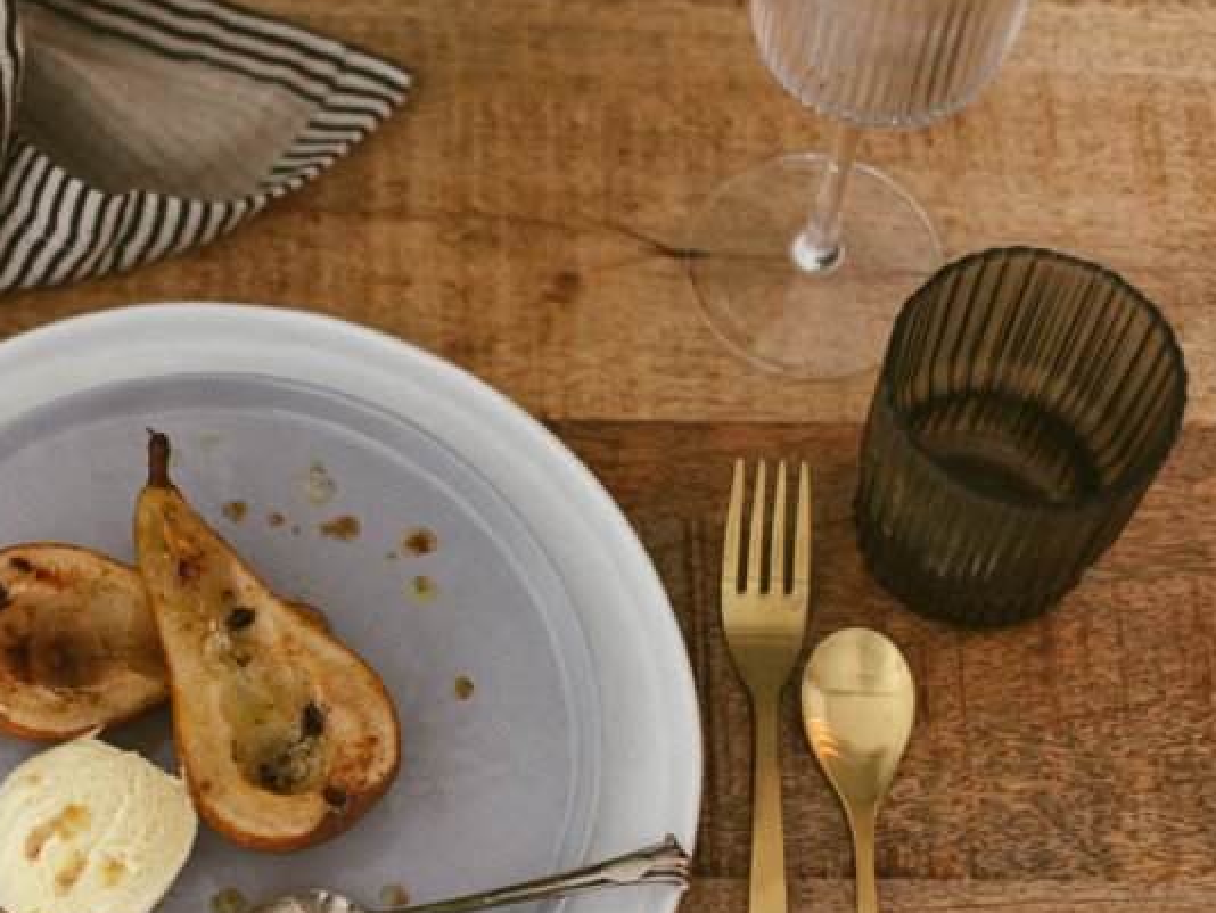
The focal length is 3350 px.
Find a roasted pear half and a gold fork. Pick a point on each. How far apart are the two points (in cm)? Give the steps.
Roasted pear half: at (258, 686), depth ≈ 91.6 cm
Gold fork: at (766, 668), depth ≈ 94.6 cm
Offset in the image plane ≈ 14.4 cm
Depth offset = 94.6 − 91.6 = 3.0 cm
Total distance = √(offset in the image plane² + depth offset²) = √(14.4² + 3.0²) = 14.7 cm
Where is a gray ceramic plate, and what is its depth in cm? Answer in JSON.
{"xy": [465, 804], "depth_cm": 93.3}
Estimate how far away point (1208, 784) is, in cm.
93.6
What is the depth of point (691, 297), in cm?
100.9
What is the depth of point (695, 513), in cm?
97.7
